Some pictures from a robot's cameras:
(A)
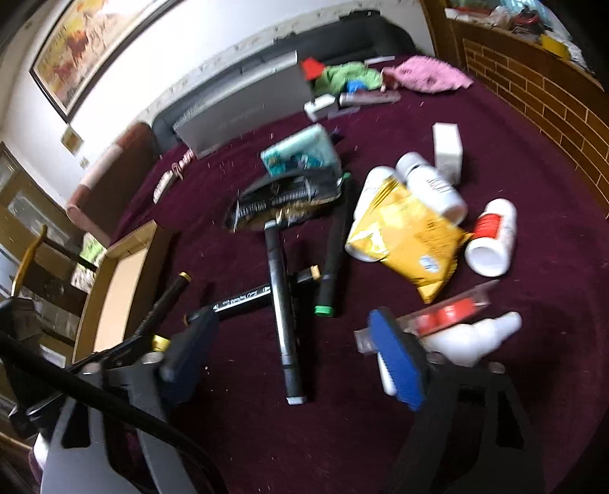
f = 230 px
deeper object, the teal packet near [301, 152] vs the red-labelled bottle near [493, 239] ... the teal packet
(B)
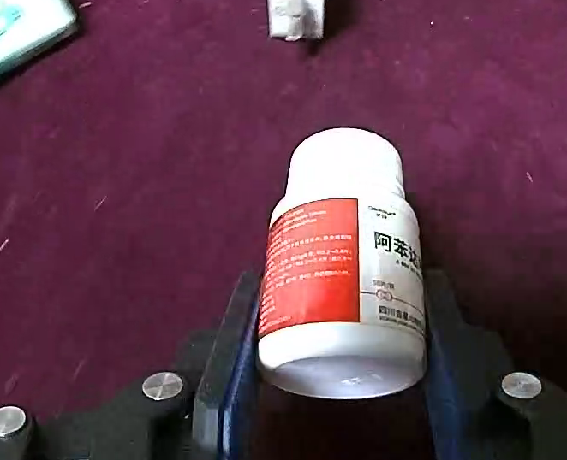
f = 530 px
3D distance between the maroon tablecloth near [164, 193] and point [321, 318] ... 0.111 meters
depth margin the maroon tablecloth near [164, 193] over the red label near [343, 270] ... 0.089 meters
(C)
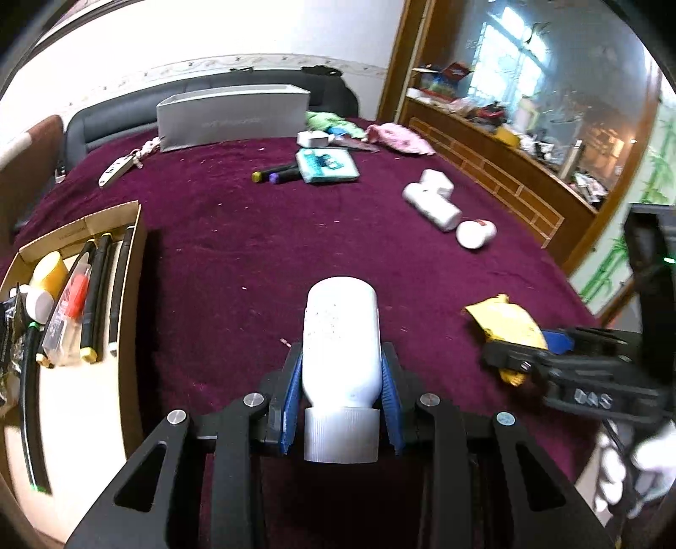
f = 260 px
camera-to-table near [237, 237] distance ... 0.230 meters
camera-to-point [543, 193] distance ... 0.660 meters
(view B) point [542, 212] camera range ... 0.179 meters
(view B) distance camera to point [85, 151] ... 0.200 meters
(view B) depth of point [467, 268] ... 0.171 meters
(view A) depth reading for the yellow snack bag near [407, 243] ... 0.137 meters
